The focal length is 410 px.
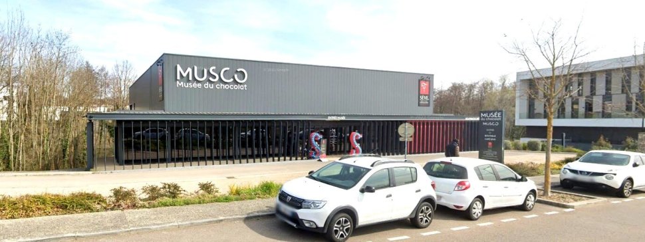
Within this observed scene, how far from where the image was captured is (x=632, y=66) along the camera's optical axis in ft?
78.6

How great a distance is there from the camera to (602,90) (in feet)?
149

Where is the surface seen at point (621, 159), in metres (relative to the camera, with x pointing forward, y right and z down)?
(13.24, 9.76, 1.25)

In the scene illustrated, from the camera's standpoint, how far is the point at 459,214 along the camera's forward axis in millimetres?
9711

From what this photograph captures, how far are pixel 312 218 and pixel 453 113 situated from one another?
223ft

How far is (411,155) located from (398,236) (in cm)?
1987

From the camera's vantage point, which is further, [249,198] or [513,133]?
[513,133]

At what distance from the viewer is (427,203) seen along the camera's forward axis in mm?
8391

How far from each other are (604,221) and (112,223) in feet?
35.1

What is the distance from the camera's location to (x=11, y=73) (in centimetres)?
1781

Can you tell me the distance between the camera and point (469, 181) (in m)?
9.16

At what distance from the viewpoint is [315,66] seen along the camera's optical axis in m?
26.0

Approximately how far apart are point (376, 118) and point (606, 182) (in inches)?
548

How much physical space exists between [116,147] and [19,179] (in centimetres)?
740

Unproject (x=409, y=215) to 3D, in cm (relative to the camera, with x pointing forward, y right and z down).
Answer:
(816, 175, 191)

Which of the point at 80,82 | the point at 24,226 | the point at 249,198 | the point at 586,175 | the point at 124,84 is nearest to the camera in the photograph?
the point at 24,226

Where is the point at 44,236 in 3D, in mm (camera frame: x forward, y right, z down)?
(6797, -4652, 1933)

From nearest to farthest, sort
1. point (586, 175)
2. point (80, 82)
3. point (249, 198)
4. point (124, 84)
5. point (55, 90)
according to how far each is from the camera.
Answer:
point (249, 198)
point (586, 175)
point (55, 90)
point (80, 82)
point (124, 84)

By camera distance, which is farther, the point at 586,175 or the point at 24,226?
the point at 586,175

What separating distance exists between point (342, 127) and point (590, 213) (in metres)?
16.5

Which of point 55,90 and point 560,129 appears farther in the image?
point 560,129

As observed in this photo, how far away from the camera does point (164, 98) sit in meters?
21.1

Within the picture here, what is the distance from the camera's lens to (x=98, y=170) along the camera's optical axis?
17.5m
